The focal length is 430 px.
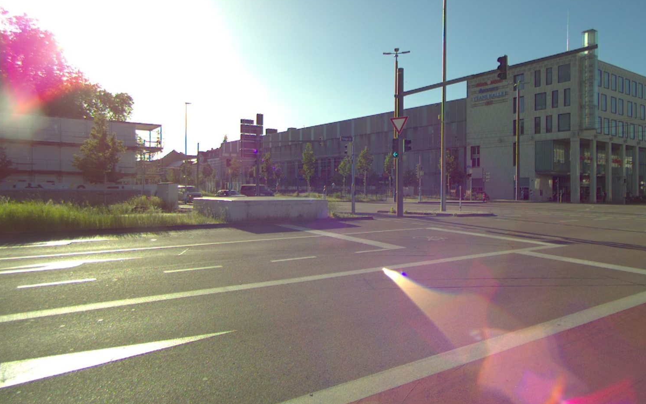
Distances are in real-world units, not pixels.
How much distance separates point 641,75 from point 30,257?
96.8 m

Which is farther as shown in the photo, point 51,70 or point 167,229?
point 51,70

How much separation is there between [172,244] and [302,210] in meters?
7.01

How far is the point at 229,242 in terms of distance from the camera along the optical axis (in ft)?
31.0

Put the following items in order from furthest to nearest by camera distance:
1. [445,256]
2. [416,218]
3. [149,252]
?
1. [416,218]
2. [445,256]
3. [149,252]

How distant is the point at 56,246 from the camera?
842 centimetres

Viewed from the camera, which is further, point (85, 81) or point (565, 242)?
point (85, 81)

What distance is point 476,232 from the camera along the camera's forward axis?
482 inches

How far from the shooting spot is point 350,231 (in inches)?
467

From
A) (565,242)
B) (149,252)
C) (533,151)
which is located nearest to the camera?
(149,252)

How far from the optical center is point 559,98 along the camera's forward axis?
66.1m

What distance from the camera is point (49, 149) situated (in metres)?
41.6

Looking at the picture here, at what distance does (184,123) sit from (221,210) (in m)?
32.9

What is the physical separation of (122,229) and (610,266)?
10.9m

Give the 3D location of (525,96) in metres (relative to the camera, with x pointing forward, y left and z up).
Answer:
(69.86, -31.94, 16.19)

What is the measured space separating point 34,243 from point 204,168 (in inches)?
2786

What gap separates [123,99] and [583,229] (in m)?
64.9

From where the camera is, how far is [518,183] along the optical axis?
7108 cm

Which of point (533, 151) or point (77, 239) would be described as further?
point (533, 151)

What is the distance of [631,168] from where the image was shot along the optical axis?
253ft

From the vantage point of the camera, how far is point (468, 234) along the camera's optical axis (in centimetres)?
1175

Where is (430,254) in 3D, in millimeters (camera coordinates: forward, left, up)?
(8479, -2051, -972)

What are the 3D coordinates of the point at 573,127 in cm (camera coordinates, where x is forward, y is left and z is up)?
(6491, -3639, 1059)
